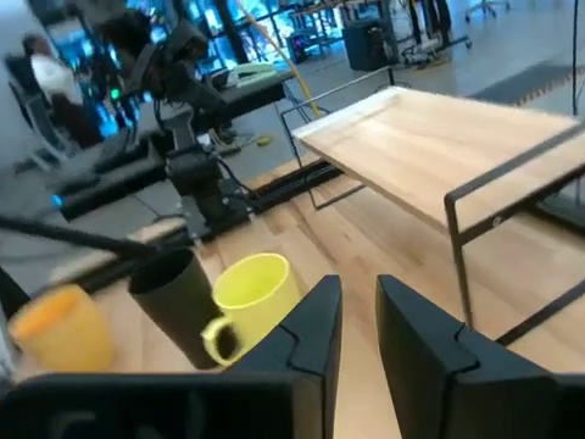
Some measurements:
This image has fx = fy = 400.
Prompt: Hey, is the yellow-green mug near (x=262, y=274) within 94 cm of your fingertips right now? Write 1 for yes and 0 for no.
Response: 1

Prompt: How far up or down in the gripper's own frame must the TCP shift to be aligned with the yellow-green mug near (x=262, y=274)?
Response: 17.0 cm down

